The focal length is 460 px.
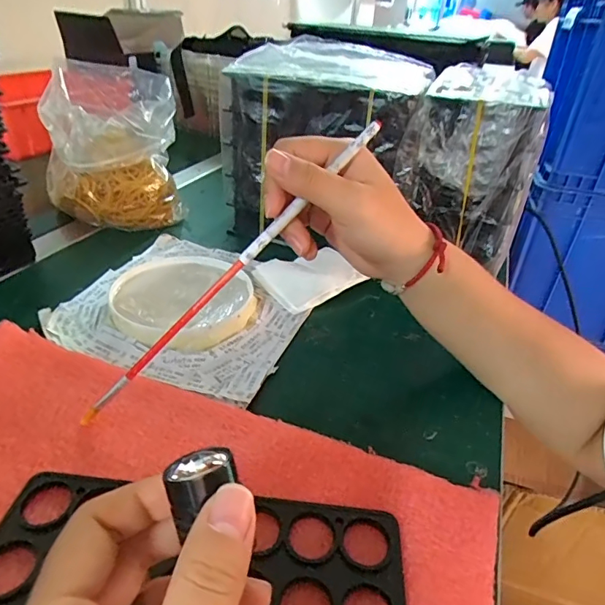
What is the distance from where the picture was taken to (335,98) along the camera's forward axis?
417 millimetres

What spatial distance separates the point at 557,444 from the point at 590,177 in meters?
0.57

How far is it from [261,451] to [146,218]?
1.113 feet

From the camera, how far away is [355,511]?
0.795 ft

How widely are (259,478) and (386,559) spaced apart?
7.9cm

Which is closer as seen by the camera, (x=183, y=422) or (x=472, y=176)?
(x=183, y=422)

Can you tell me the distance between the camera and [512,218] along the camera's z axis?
1.421 ft

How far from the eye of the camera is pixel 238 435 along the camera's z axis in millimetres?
284

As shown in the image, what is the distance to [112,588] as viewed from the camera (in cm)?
15.5

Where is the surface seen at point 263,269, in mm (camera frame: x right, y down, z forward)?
(-38, -32, 441)

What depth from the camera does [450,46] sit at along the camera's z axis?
1.03 meters

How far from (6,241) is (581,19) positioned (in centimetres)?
88.1

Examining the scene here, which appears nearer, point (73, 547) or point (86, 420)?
point (73, 547)

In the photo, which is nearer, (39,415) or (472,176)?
(39,415)

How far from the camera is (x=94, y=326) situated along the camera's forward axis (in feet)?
1.22

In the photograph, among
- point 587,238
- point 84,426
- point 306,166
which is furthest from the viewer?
point 587,238

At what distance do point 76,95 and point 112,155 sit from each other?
121 millimetres

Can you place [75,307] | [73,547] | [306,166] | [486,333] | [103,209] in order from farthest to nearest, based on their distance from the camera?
[103,209] → [75,307] → [486,333] → [306,166] → [73,547]

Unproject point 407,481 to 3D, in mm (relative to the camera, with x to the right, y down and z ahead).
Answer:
(60, 103, 264)

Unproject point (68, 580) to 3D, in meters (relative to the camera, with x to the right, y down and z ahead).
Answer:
(-0.070, 0.083, 0.137)

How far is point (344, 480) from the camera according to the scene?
261 mm

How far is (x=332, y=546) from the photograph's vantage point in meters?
0.23

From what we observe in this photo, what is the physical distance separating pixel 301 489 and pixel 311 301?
19.2cm
